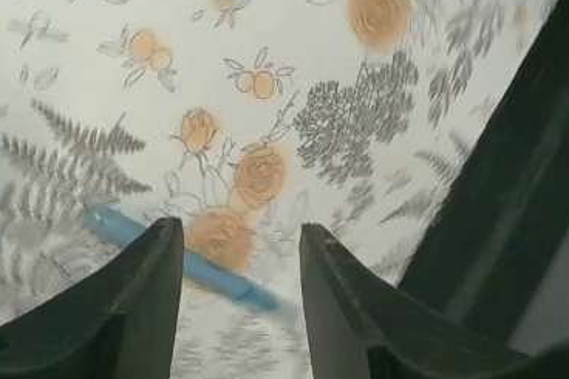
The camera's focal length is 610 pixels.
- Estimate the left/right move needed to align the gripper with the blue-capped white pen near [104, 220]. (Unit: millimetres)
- Estimate: 57 millimetres left.
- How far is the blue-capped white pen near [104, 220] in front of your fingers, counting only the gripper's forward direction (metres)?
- 0.060 metres from the fingertips.
